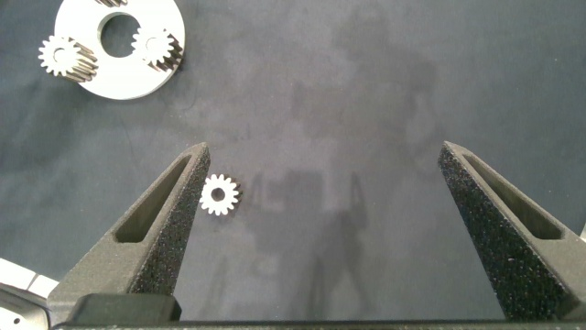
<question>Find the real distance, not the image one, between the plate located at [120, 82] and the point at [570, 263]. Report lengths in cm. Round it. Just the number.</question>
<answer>37</answer>
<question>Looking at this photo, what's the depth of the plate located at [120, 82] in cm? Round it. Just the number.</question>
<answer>32</answer>
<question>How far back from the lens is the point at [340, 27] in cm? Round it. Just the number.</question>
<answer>32</answer>
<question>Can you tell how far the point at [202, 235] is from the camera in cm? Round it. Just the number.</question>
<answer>33</answer>
